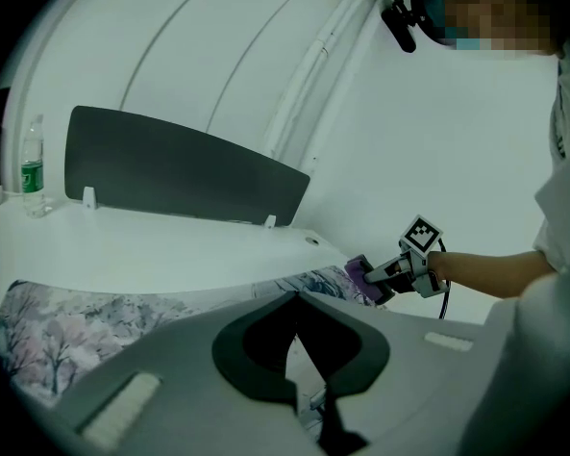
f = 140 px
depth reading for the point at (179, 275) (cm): 23.2
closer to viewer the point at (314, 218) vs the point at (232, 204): point at (232, 204)
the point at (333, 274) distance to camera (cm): 43.9
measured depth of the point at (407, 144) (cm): 43.9
